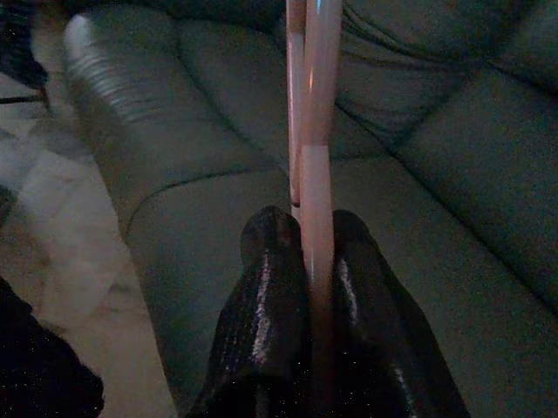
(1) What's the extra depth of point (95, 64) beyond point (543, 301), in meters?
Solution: approx. 0.149 meters
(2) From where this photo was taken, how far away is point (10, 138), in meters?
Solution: approx. 1.009 meters
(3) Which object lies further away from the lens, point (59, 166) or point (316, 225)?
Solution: point (59, 166)
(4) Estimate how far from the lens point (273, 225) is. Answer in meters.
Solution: approx. 0.077 meters
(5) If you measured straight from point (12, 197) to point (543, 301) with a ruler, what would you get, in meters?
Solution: approx. 1.141 meters
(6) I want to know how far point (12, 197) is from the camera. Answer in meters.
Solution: approx. 0.887 meters
